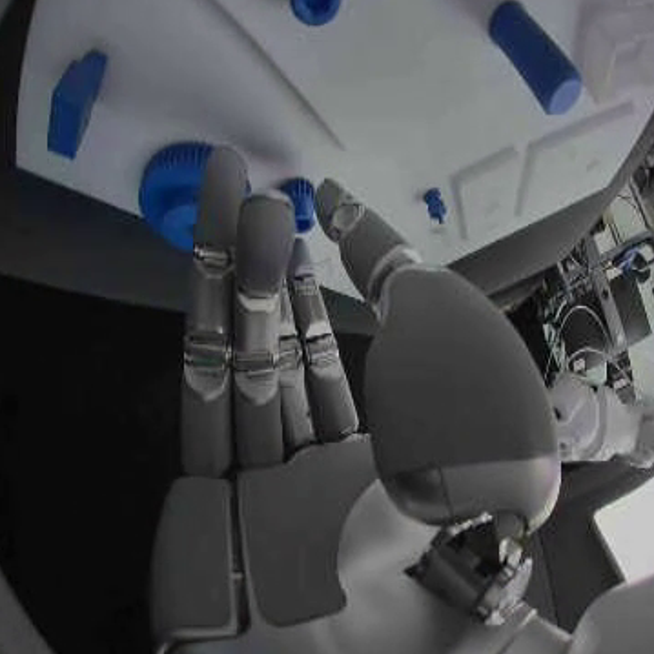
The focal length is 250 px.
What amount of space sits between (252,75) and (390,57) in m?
0.056

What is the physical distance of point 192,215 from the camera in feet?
0.345

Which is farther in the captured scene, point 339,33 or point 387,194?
point 387,194

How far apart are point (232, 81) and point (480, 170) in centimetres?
15.7

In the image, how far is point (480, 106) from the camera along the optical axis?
9.3cm

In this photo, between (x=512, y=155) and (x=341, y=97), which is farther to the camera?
(x=512, y=155)

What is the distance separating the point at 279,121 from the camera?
0.314ft

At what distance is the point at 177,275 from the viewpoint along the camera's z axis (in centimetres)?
20.3

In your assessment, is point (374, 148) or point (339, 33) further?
point (374, 148)

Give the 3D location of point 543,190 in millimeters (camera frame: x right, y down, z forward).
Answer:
(210, -104, 163)

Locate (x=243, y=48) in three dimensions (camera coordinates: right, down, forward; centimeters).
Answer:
(-3.4, -8.0, 6.5)

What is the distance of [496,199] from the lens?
16.7cm

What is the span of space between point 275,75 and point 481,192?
0.162 metres

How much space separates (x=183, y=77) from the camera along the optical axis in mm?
66

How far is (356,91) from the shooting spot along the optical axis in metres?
0.085

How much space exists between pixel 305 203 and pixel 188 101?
0.238ft

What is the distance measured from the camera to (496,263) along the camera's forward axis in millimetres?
360

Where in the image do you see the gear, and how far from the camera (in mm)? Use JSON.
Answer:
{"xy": [168, 192], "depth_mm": 99}
